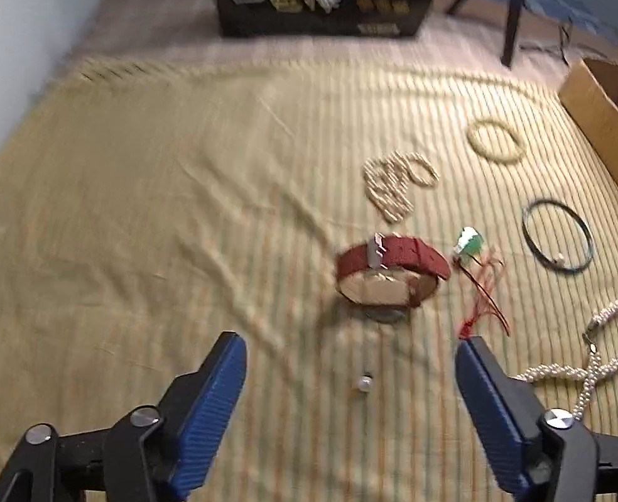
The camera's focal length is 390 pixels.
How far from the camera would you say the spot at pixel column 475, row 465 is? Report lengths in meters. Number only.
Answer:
0.186
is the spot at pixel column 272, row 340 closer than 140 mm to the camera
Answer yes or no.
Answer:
No
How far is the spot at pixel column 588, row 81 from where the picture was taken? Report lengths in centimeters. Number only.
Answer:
30.1
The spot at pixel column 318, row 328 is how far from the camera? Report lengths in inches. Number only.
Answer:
8.8
